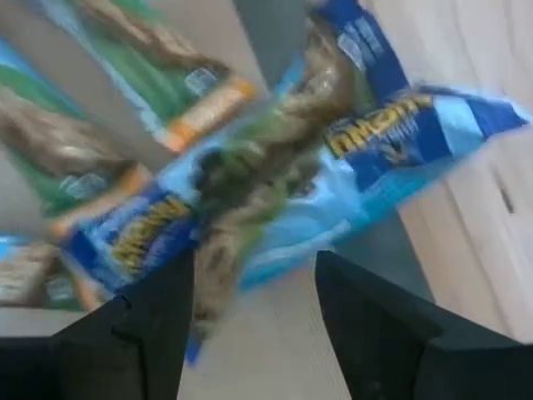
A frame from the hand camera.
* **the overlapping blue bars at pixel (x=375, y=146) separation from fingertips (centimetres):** 5
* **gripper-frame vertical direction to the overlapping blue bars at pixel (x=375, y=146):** up
